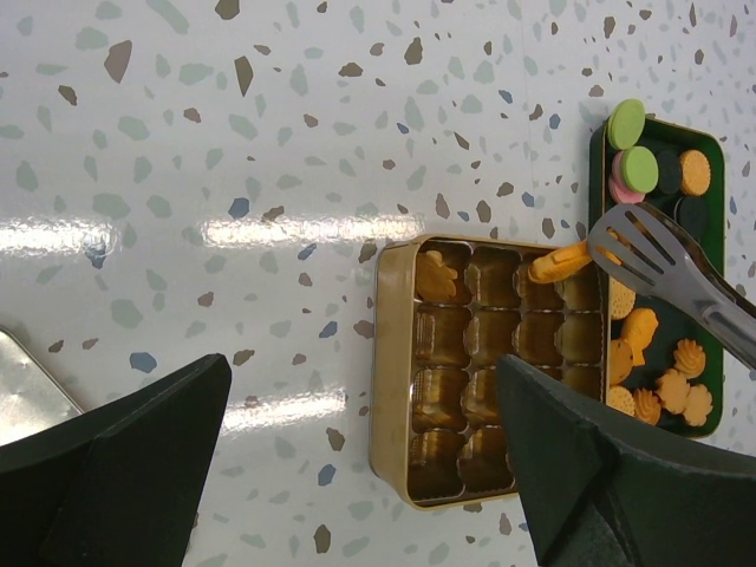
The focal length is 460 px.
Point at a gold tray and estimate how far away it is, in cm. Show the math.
Pixel: (437, 434)
Edges: (485, 500), (495, 241)
Size in the image = sqrt((495 - 485)^2 + (500 - 241)^2) = 259 px
Physical size ≈ 17.8 cm
Depth = focal length * physical size / size in the image = 460 * 17.8 / 259 = 31.6 cm
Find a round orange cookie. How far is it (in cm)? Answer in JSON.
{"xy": [673, 389], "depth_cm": 45.3}
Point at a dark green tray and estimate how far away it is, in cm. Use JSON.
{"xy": [659, 135], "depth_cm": 46.4}
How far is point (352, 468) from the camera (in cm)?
33.6
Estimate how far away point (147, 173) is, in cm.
28.4
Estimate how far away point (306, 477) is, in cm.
32.1
